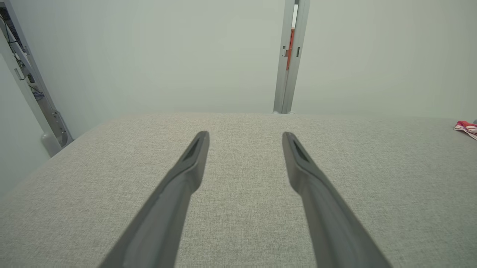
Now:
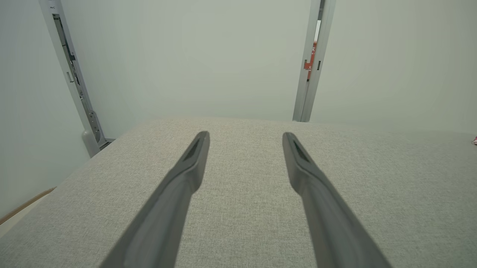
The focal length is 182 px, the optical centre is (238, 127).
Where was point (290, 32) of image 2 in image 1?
[266, 16]
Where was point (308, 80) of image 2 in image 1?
[287, 68]
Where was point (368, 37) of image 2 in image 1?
[347, 20]
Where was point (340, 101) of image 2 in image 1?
[321, 89]
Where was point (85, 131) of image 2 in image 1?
[45, 133]
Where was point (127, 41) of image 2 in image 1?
[85, 31]
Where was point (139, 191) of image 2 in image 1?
[82, 208]
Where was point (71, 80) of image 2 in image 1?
[21, 78]
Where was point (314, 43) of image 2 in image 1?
[292, 29]
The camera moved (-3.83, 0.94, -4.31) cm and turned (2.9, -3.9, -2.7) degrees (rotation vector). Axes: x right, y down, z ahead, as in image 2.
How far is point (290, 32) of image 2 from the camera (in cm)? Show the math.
In image 1: (266, 16)
Lens distortion: small
Without the rotation = (266, 16) rotated by (-2.9, 3.9, 2.7) degrees = (283, 29)
Parallax in x = 283 − 290 = -7 px, too small to triangulate
Depth ≈ 66.8 cm
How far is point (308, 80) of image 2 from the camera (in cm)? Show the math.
In image 1: (287, 68)
Lens distortion: small
Without the rotation = (287, 68) rotated by (-2.9, 3.9, 2.7) degrees = (302, 80)
Parallax in x = 302 − 308 = -6 px, too small to triangulate
Depth ≈ 74.8 cm
